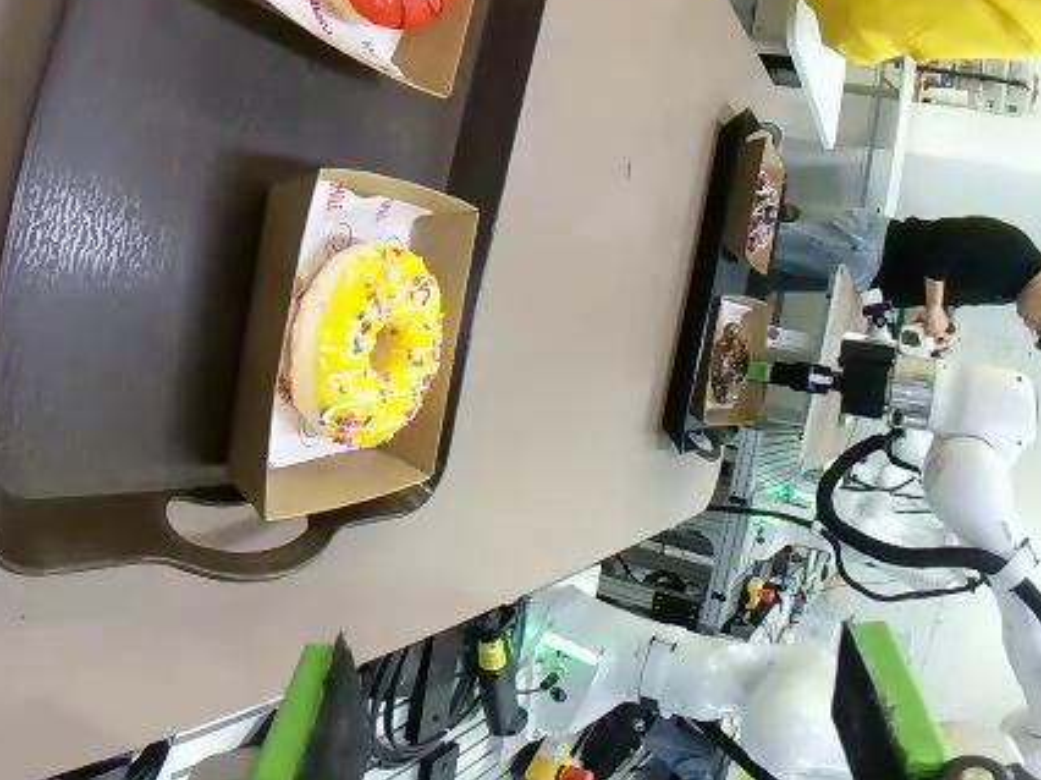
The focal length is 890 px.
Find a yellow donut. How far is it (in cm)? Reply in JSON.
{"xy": [370, 314], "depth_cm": 37.7}
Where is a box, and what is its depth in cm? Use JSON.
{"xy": [353, 475], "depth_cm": 39.9}
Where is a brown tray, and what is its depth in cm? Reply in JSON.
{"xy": [184, 96], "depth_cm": 29.3}
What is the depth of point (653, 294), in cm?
82.6
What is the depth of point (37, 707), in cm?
27.1
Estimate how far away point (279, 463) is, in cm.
36.5
